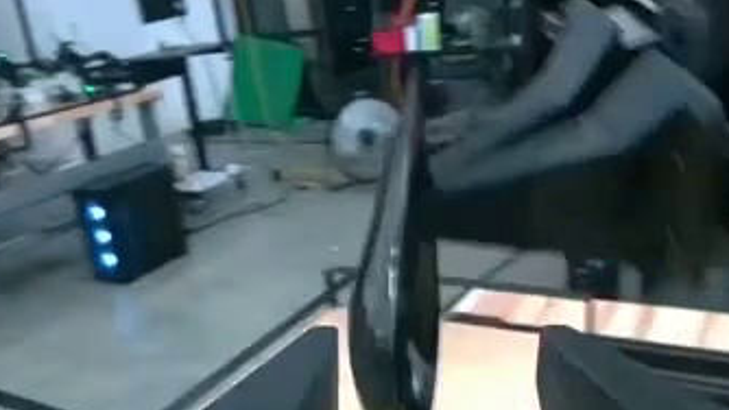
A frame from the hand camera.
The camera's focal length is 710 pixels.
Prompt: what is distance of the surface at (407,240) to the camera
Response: approx. 17 centimetres

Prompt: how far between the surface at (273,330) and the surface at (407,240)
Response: approx. 278 centimetres

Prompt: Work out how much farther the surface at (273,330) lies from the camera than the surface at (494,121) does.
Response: approx. 268 centimetres

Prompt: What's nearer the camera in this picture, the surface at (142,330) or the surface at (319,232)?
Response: the surface at (142,330)

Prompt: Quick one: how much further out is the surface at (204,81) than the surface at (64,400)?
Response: approx. 269 centimetres

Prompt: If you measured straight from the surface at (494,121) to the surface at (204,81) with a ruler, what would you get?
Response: approx. 524 centimetres

